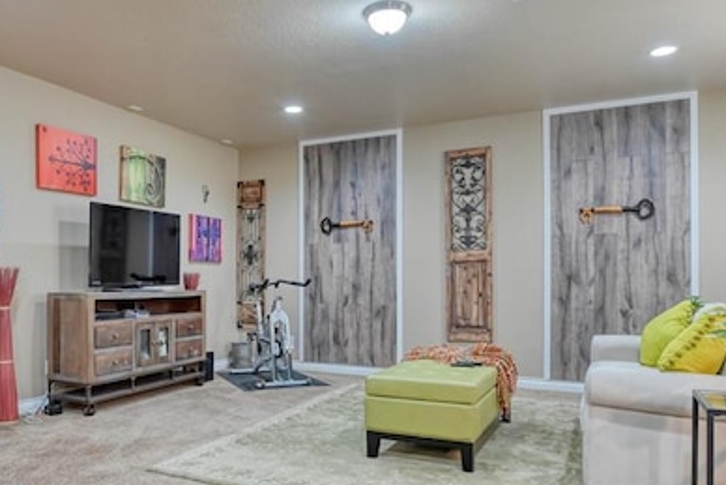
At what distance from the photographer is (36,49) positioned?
12.7ft

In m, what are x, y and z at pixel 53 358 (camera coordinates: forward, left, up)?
(4.30, 2.47, -0.92)

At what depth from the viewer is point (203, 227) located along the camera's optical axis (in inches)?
256

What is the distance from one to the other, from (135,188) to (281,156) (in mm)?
2091

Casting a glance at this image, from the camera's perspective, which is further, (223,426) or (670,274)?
(670,274)

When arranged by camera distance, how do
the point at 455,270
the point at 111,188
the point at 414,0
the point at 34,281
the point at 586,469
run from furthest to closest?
1. the point at 455,270
2. the point at 111,188
3. the point at 34,281
4. the point at 414,0
5. the point at 586,469

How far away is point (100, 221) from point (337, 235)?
2.85m

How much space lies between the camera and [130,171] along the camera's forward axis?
17.7ft

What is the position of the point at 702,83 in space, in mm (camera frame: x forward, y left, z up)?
(5358, -2717, 1280)

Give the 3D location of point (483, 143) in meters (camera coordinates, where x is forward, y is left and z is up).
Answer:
(6.22, -1.17, 0.99)

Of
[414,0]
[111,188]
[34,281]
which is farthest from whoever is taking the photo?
[111,188]

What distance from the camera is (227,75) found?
15.2 ft

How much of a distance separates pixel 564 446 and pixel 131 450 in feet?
8.60

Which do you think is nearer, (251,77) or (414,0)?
(414,0)

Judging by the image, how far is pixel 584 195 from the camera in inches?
231

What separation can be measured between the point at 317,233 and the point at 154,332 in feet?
8.18

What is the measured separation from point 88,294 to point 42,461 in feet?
4.90

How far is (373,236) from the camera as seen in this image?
6.58m

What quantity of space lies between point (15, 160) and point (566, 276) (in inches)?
195

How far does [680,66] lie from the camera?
491 cm

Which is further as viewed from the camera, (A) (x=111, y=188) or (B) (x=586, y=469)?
(A) (x=111, y=188)

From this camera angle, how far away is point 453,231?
6.29 meters

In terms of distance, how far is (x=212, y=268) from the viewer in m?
6.71
